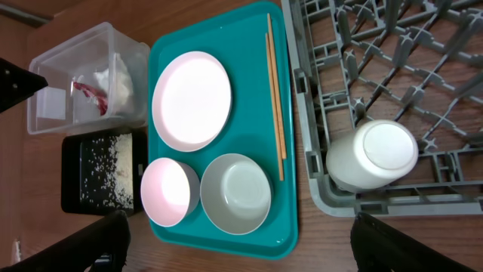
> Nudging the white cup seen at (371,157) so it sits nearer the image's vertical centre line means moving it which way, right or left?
left
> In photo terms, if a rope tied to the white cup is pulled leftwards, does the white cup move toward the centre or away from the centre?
toward the centre
